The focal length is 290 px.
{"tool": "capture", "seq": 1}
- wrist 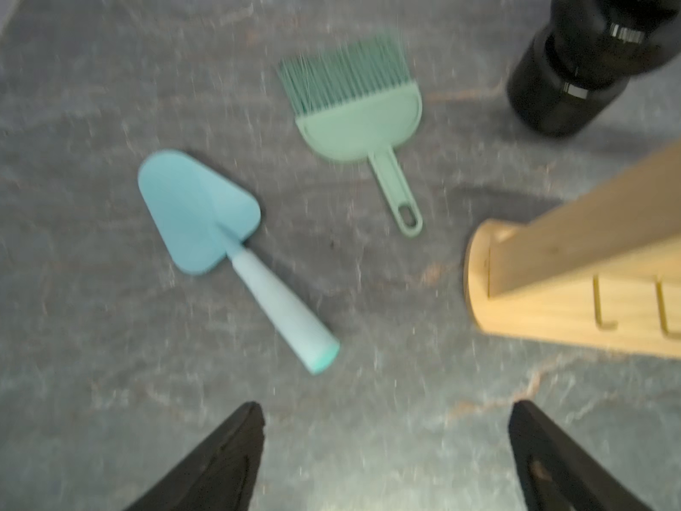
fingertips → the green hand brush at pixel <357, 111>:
25cm
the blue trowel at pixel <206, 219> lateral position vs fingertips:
Left: 14cm
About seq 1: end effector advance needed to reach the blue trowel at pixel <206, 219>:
16cm
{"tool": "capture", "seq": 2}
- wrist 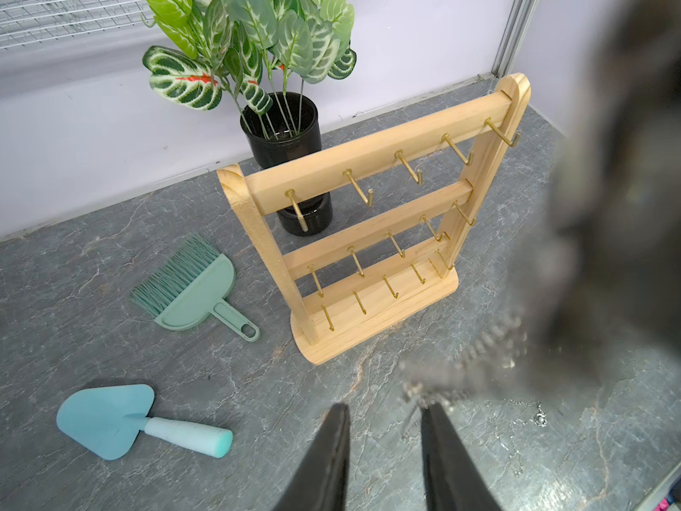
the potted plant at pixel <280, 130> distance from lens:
39cm
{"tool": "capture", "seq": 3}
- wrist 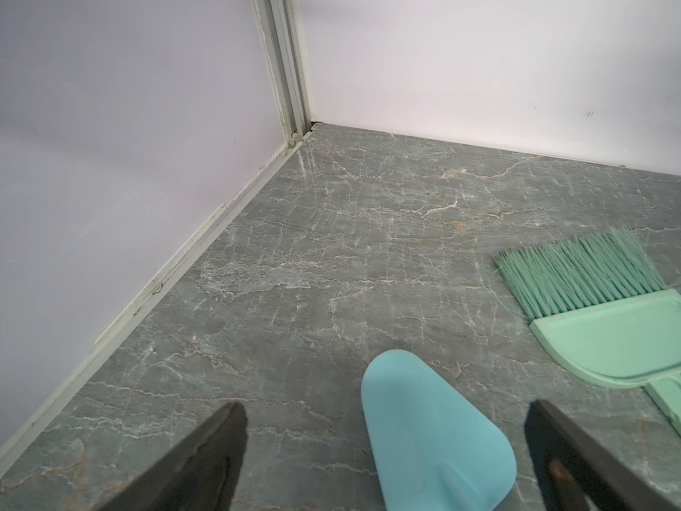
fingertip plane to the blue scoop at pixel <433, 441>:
4cm
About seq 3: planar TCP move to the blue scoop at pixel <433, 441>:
Right: 3cm; down: 7cm
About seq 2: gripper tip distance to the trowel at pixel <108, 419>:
42cm
